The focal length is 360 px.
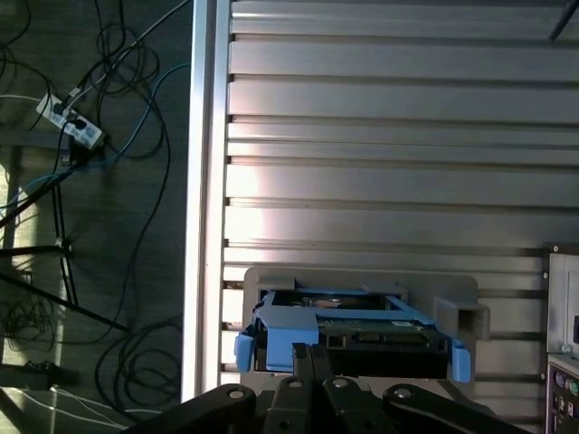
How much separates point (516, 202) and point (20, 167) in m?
1.40

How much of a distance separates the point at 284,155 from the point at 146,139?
0.99m

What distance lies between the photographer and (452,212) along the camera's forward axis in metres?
0.34

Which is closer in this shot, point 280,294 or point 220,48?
point 280,294

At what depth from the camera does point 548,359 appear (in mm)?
323

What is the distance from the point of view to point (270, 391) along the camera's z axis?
113 mm

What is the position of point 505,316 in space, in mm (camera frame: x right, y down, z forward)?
(204, 89, 336)

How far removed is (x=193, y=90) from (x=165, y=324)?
1.01m

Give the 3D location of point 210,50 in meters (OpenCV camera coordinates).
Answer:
(-0.077, -0.167, 0.345)

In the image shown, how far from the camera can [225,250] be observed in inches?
13.52

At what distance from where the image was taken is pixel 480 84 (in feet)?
1.11

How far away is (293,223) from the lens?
0.34m

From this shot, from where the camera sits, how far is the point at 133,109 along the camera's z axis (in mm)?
1188

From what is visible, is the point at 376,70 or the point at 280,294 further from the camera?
the point at 376,70

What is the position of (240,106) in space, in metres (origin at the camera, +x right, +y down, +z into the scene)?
(-0.048, -0.111, 0.343)

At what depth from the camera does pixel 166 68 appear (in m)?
1.19

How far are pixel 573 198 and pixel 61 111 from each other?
1348 millimetres

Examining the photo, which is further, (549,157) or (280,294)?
(549,157)

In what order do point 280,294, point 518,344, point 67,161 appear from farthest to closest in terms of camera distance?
point 67,161
point 518,344
point 280,294

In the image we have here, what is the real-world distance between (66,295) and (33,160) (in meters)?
0.46

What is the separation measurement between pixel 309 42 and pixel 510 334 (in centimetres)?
33.9

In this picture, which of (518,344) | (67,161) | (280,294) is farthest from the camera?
(67,161)

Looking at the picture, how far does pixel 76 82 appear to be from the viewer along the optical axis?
1.19 metres
